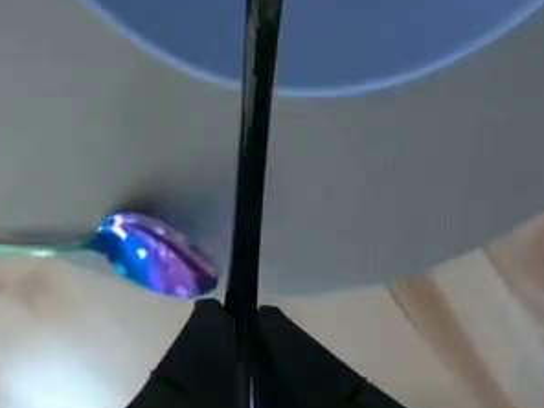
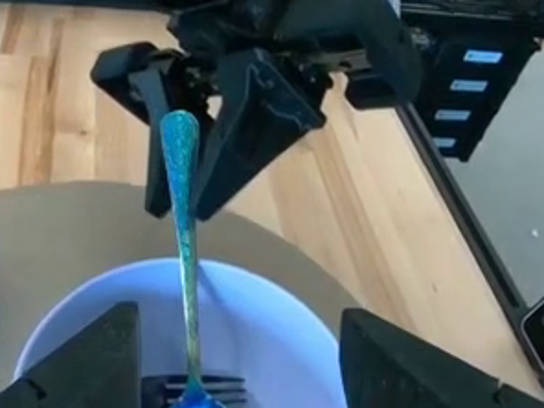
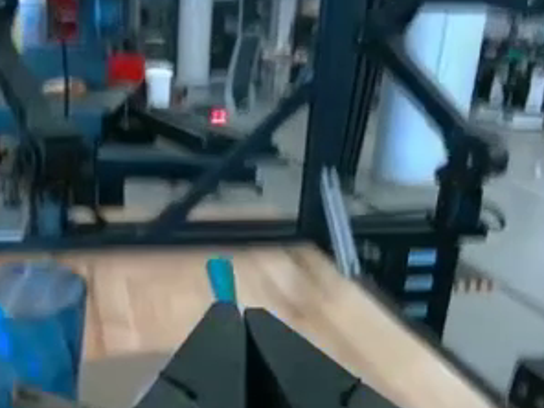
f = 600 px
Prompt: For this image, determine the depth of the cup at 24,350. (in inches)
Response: 12.4 inches

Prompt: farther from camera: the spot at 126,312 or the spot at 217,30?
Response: the spot at 217,30

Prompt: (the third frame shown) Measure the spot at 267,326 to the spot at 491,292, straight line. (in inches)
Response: 95.3 inches

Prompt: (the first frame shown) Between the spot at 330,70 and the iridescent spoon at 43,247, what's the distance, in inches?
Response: 7.4 inches

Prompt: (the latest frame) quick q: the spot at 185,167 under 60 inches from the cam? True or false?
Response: true

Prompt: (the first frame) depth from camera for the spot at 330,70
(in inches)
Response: 6.2 inches

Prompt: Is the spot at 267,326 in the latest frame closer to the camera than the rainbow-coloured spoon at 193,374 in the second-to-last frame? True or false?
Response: true

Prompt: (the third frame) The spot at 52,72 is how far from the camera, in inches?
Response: 27.7 inches

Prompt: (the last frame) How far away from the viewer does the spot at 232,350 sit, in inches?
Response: 3.3 inches

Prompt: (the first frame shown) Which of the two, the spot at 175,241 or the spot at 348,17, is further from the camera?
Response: the spot at 175,241

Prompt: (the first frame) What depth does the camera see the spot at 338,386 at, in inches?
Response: 2.9 inches

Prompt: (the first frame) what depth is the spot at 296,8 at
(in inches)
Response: 6.5 inches

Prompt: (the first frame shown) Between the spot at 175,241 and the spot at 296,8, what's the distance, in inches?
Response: 4.8 inches

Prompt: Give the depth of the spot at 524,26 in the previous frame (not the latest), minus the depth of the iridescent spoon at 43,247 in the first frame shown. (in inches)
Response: 17.1 inches

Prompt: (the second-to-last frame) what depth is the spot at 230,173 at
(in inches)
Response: 11.1 inches

